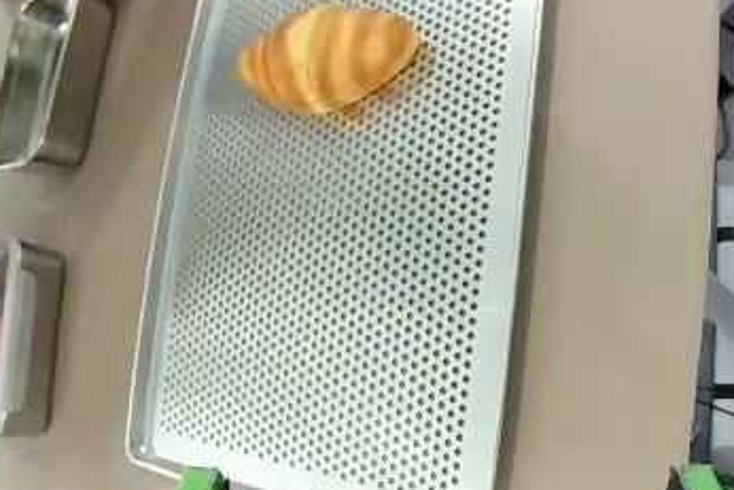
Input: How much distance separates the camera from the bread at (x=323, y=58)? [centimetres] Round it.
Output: Its depth is about 46 cm.
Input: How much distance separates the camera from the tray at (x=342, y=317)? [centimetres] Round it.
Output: Its depth is about 47 cm.
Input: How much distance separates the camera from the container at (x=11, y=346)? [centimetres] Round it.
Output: Its depth is about 58 cm.
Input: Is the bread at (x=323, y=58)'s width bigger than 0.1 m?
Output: no
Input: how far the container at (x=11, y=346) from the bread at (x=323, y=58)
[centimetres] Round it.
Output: My estimate is 37 cm.
